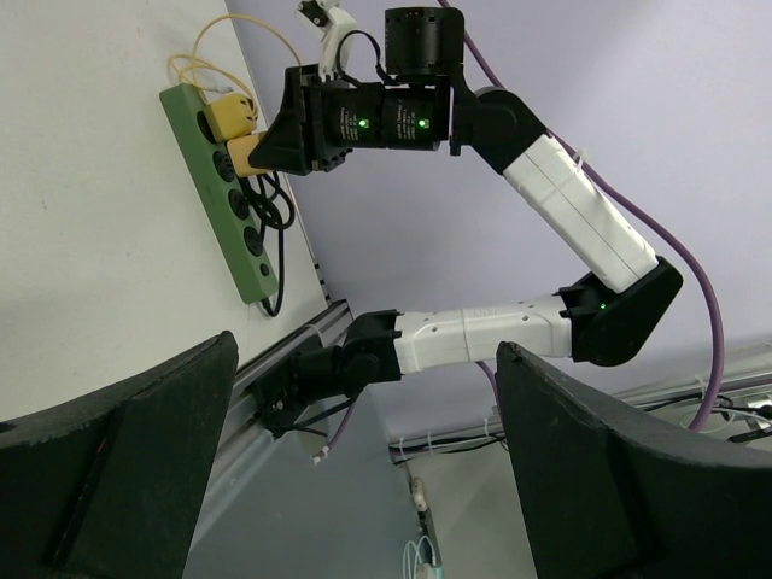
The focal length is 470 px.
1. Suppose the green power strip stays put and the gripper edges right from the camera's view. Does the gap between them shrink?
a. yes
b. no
b.
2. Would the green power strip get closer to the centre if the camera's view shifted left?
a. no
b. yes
b.
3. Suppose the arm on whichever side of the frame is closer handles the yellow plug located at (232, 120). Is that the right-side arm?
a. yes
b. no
b.
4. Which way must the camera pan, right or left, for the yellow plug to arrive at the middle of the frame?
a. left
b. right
a.
